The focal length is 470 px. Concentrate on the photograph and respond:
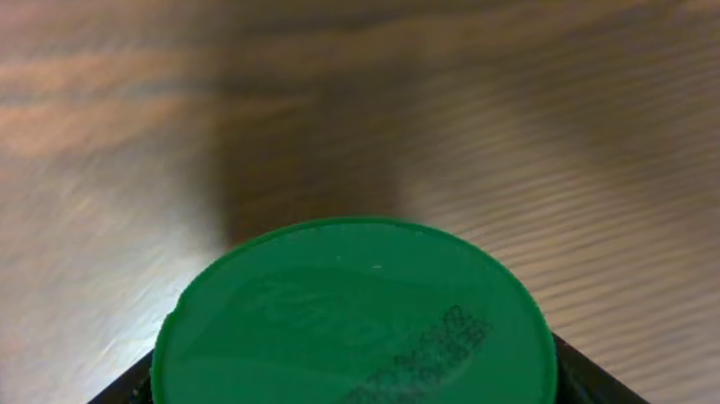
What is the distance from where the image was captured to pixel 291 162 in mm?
159

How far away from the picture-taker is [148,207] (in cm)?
15.1

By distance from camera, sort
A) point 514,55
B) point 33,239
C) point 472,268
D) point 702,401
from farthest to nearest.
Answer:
point 702,401 → point 514,55 → point 33,239 → point 472,268

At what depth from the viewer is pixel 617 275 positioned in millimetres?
181

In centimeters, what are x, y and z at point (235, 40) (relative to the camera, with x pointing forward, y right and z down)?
(15.3, -4.1, -5.4)

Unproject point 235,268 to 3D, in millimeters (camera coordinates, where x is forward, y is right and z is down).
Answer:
(80, -21, 12)

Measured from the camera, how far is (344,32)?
0.521ft

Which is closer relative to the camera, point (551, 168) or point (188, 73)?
point (188, 73)

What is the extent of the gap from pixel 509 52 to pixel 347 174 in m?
0.073

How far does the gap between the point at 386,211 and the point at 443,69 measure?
0.054 metres

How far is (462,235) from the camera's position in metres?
0.170

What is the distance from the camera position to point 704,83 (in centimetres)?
18.3

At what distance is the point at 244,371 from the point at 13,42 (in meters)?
0.141

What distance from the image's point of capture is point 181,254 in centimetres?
15.4

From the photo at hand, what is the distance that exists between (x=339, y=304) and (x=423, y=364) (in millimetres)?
16

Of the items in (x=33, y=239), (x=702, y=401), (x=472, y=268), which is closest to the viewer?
(x=472, y=268)

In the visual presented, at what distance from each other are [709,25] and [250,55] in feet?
0.568

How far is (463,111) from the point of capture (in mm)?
167

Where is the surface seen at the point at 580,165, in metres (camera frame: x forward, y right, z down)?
(0.176, 0.082, -0.014)

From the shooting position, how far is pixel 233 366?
6.7cm

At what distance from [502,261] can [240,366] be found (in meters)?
0.128

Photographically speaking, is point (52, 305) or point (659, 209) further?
point (659, 209)

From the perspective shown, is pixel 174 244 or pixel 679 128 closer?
pixel 174 244
